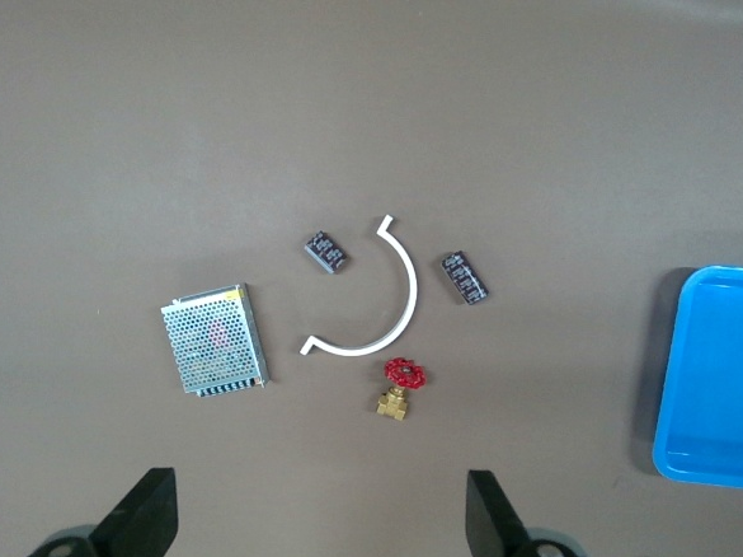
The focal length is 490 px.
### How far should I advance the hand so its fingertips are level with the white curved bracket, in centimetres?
44.2cm

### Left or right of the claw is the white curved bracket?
Right

